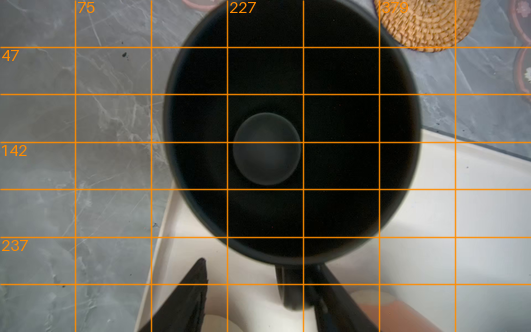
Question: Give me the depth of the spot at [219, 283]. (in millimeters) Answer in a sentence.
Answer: The spot at [219, 283] sits about 159 millimeters away.

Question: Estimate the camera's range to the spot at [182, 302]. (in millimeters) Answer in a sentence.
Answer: It's about 67 millimeters away.

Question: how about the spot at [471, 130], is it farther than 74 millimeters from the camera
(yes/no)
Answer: yes

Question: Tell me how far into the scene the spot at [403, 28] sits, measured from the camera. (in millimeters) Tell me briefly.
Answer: 172 millimeters from the camera.

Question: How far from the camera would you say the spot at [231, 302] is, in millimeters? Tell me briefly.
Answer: Estimated at 159 millimeters.

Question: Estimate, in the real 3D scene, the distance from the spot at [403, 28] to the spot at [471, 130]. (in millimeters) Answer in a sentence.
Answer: The distance is about 112 millimeters.

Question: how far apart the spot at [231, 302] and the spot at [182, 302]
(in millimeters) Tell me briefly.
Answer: Estimated: 112 millimeters.

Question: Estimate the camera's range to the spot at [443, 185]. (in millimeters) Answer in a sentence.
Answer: It's roughly 173 millimeters from the lens.

